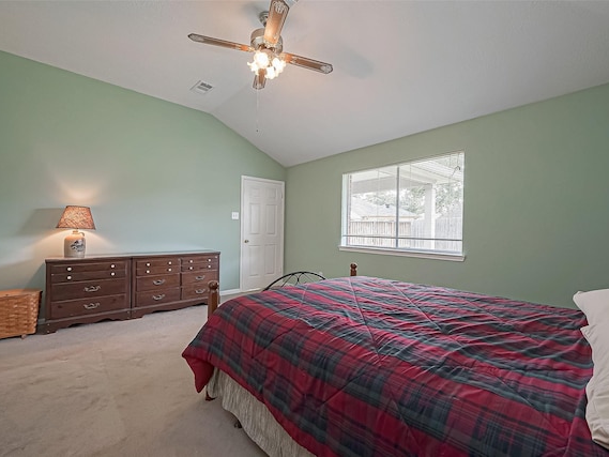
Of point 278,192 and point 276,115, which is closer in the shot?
point 276,115

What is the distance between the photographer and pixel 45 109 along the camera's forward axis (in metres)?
3.62

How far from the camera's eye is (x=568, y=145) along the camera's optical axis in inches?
104

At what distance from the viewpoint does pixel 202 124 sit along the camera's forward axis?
4.86 m

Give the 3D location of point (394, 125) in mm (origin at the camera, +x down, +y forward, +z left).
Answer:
(-1340, 3798, -1176)

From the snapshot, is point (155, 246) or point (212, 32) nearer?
point (212, 32)

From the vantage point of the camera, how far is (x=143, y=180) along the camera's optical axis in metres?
4.33

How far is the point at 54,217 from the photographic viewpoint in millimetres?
3679

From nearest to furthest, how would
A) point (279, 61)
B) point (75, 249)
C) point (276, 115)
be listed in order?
1. point (279, 61)
2. point (75, 249)
3. point (276, 115)

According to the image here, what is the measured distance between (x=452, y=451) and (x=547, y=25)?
294cm

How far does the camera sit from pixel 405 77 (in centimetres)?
303

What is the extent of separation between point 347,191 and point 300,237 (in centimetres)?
133

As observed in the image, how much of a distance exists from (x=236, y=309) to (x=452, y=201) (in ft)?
9.60

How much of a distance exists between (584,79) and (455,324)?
105 inches

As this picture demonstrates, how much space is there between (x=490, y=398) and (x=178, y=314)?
13.0 feet

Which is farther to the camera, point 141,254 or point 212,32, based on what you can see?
point 141,254

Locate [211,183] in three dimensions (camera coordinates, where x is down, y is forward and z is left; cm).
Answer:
(-75, 498, 154)

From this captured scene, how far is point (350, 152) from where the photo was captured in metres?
4.68

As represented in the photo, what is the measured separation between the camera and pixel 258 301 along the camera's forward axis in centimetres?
188

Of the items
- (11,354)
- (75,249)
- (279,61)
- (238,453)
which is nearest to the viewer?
(238,453)

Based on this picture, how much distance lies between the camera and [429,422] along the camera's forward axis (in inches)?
33.8

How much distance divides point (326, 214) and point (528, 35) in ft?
11.0

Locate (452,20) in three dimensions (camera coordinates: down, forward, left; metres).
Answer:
(-1.69, 2.35, -1.20)
